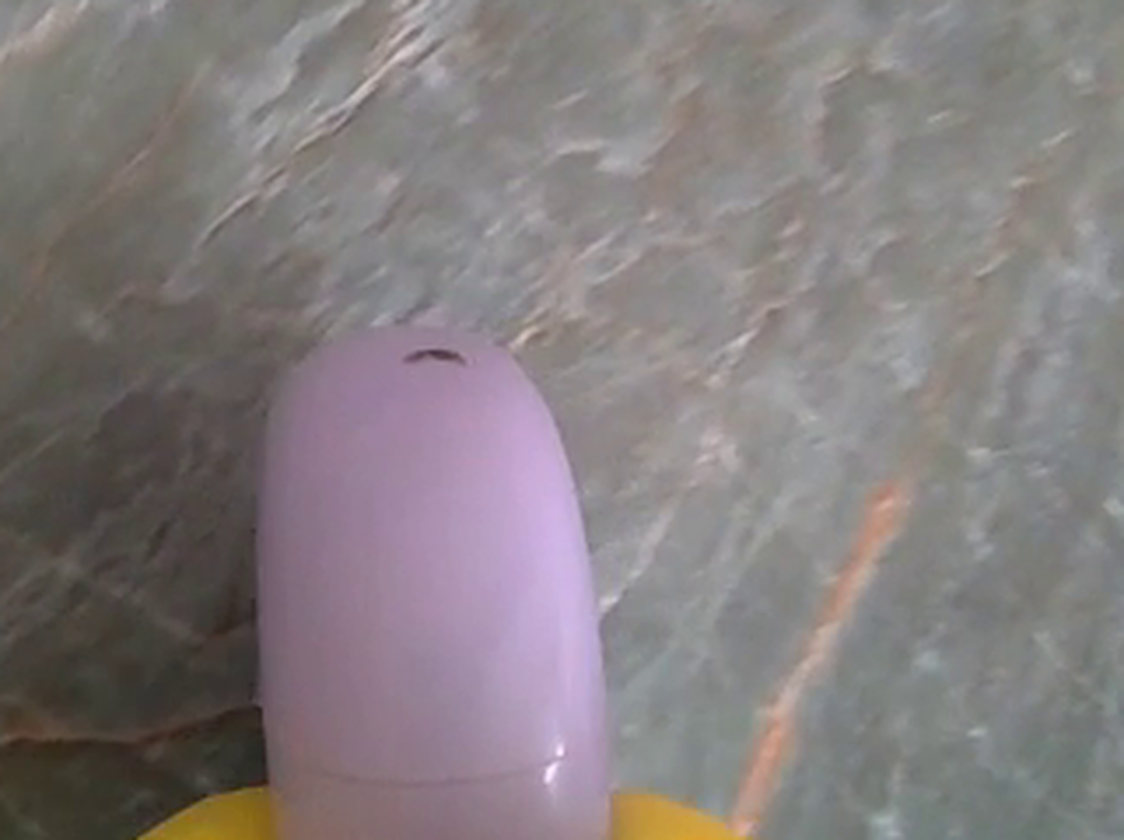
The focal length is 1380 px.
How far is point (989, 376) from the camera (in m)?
0.184
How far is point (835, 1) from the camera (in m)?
0.167
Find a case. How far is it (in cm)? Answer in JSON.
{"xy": [418, 586], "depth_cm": 7.4}
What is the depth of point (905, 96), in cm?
17.5
